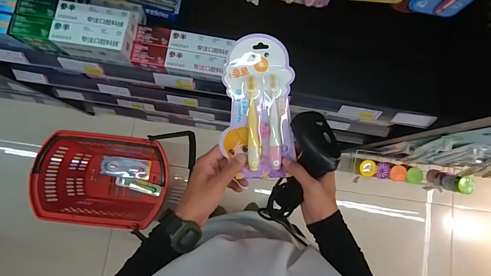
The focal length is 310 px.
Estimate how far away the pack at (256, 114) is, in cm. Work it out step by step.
Endpoints: (257, 33), (256, 178)
Real size ~ 22.1 cm
Size in pixels = sqrt((257 - 256)**2 + (178 - 33)**2) = 145 px
Depth = focal length * real size / size in pixels = 310 * 22.1 / 145 = 47.2 cm
